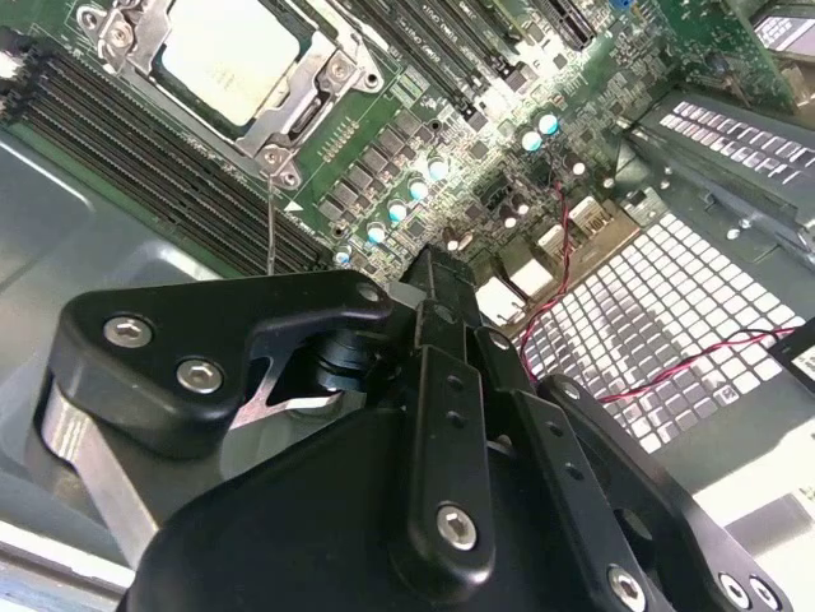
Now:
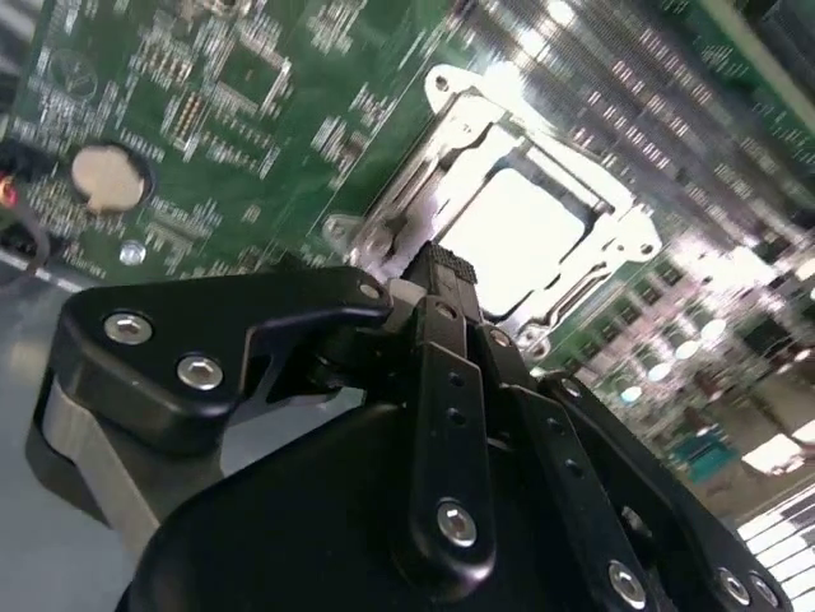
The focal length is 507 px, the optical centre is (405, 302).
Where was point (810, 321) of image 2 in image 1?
[538, 184]
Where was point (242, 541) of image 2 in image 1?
on the gripper
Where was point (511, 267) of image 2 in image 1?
[242, 74]
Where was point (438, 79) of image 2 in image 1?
out of view
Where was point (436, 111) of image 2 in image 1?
out of view
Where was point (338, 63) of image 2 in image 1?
out of view
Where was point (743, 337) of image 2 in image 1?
[479, 196]
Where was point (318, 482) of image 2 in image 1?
on the gripper
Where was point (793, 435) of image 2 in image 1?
[512, 282]
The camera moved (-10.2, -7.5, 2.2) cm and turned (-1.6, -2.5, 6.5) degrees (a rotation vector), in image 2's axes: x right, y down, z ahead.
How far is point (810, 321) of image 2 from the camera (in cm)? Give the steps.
Match in image 1: (538, 184)
Lens distortion: small
With the camera's turn undone = (538, 184) rotated by (1.6, 2.5, -6.5) degrees = (548, 152)
Disparity in x = 548 - 810 = -262 px
Pixels from centre = 548 - 405 = 143 px
Depth = (focal length * move right - pixels from centre * move ahead) / disparity = (507 * (-10.2) - 143 * 2.2) / (-262) = (-5171.4 - 314.6) / (-262) = -5486 / (-262) = 20.9 cm
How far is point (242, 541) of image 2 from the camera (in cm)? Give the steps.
Match in image 1: it moves with the camera, so can't triangulate
Estimated depth: about 5.7 cm
